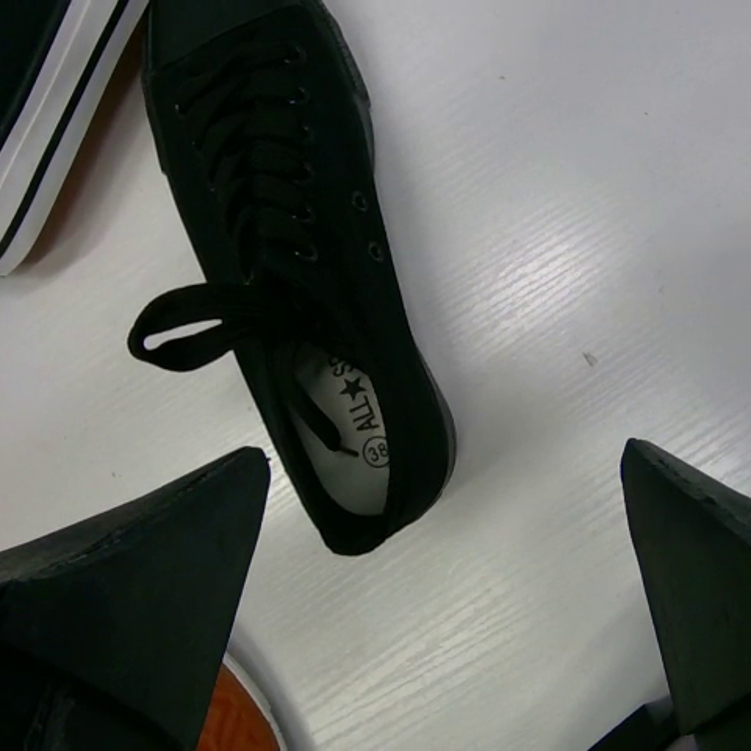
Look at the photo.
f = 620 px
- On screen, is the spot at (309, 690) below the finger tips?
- yes
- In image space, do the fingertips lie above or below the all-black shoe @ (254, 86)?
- below
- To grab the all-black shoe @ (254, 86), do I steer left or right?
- left
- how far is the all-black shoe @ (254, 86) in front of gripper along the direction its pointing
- 14.8 cm
